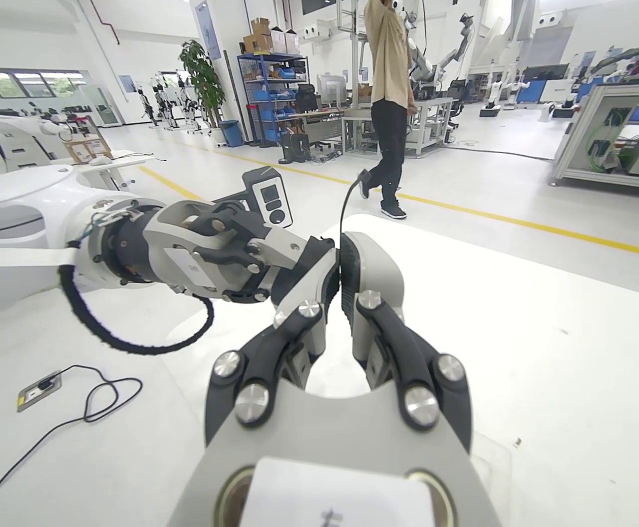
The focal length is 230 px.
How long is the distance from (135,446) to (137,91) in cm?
745.3

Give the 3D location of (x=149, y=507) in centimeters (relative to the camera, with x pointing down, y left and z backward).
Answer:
(80.6, 58.6, -67.7)

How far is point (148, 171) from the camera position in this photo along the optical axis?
360.2 cm

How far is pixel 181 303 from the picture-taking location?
4.364 ft

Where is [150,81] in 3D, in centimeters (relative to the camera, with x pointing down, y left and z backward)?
(-394.7, 449.9, -530.5)

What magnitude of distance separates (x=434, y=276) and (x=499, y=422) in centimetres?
25.2

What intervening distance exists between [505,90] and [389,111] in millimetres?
5616

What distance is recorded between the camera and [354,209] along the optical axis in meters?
2.346

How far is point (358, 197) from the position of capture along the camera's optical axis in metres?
2.573

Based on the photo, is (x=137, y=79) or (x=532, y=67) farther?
(x=137, y=79)

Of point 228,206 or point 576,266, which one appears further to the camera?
point 576,266

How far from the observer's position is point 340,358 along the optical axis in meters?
0.332

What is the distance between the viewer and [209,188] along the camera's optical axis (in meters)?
2.858

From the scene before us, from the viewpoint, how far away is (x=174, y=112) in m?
5.513

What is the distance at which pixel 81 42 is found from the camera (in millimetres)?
4516

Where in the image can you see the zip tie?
(341, 209)

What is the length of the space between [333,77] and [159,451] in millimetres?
4867

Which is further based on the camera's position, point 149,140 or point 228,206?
point 149,140
